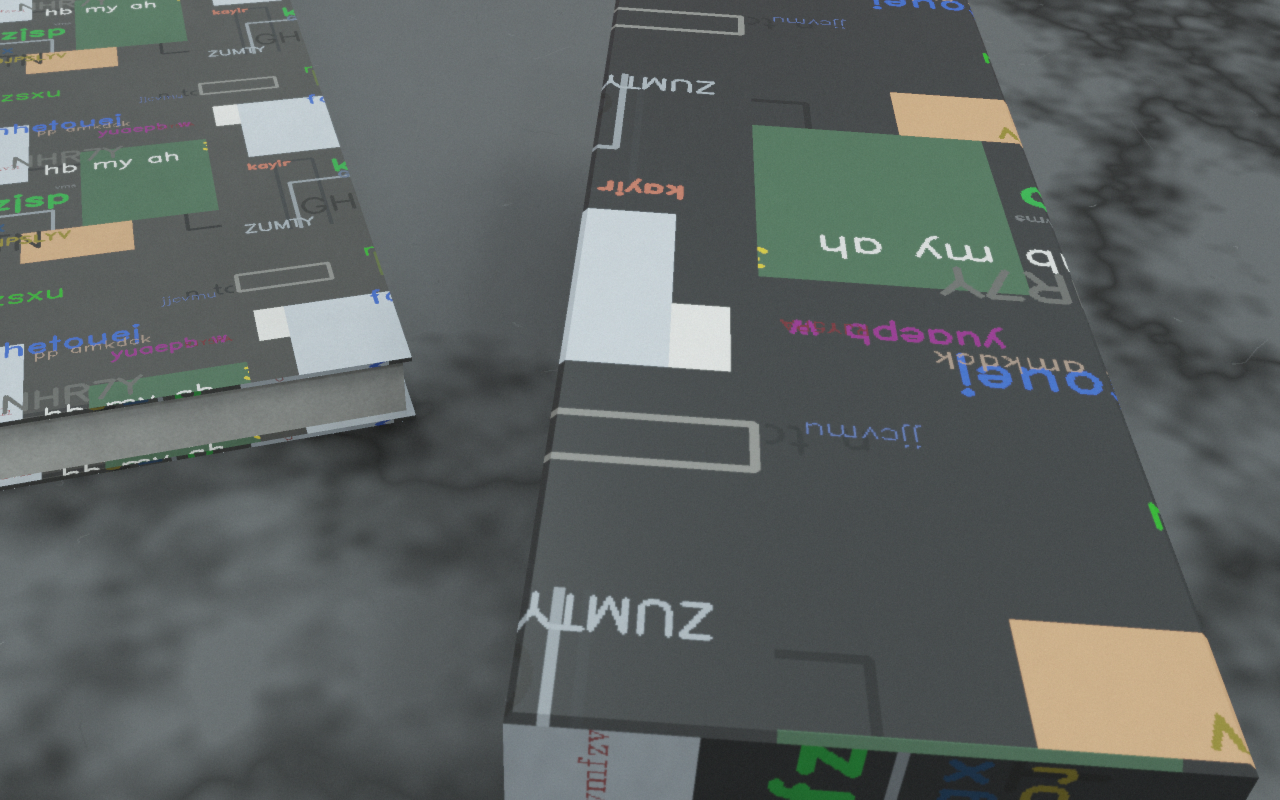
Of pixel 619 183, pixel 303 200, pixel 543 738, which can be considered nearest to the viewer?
pixel 543 738

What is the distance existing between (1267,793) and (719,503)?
11.9 cm

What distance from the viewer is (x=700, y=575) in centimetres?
13.5

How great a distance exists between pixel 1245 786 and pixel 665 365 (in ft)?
0.256

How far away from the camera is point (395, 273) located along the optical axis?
11.93 inches

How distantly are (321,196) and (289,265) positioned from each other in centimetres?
2.9

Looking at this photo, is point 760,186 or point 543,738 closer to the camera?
point 543,738

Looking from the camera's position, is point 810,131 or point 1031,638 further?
point 810,131

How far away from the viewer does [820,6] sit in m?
0.253

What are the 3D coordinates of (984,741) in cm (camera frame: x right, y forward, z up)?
(3.2, 12.1, -3.1)

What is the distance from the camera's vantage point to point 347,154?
345mm

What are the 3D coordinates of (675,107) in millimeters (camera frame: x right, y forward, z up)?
(6, 217, 48)

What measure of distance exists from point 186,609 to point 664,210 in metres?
0.107

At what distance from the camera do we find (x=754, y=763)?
123mm

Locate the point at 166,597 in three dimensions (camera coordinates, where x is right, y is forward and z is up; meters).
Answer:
(-0.081, 0.224, -0.034)

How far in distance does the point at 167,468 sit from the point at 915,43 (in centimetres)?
16.1

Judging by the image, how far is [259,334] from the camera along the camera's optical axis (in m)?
0.256

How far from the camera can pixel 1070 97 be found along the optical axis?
394 mm

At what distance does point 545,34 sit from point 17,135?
16.2 cm

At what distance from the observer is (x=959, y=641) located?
0.427 feet

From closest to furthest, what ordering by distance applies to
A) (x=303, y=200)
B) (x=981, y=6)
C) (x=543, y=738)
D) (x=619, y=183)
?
(x=543, y=738) < (x=619, y=183) < (x=303, y=200) < (x=981, y=6)

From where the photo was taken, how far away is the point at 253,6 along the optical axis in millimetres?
376
